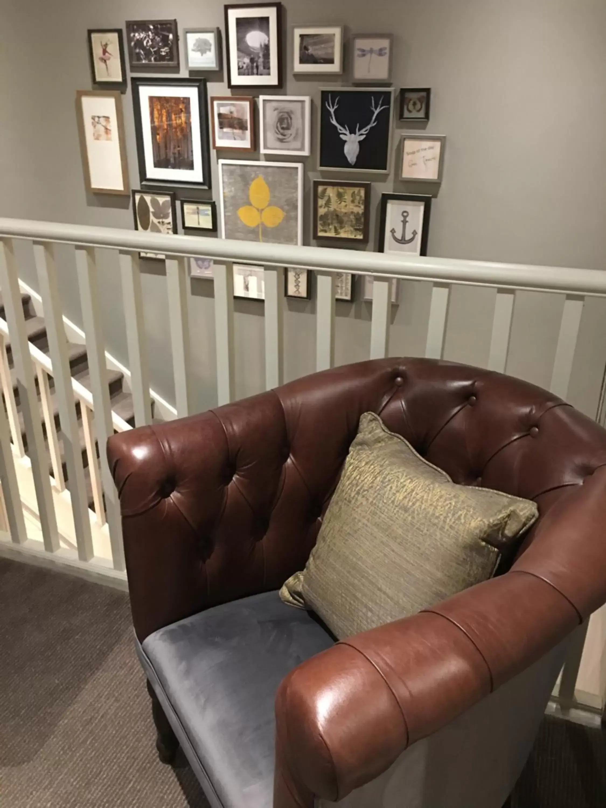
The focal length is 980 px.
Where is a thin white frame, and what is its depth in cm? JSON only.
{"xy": [389, 135], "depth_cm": 378.6}
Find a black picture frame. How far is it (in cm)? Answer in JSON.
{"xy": [203, 131], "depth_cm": 409.5}
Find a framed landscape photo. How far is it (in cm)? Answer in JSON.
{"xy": [171, 132], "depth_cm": 414.6}
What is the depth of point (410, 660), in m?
1.938
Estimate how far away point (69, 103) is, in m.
4.311
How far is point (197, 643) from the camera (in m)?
2.381
